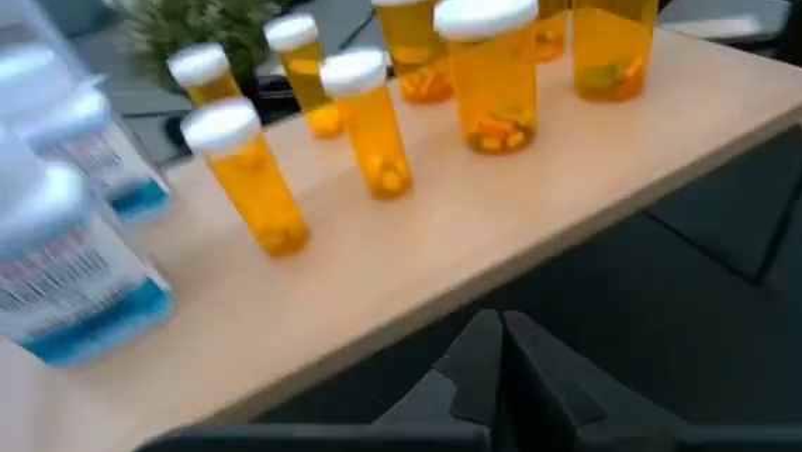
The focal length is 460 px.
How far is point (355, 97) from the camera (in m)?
0.18
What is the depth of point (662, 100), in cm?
24.4
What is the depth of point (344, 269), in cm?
19.1
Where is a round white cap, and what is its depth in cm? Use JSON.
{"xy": [355, 69], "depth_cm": 18.1}
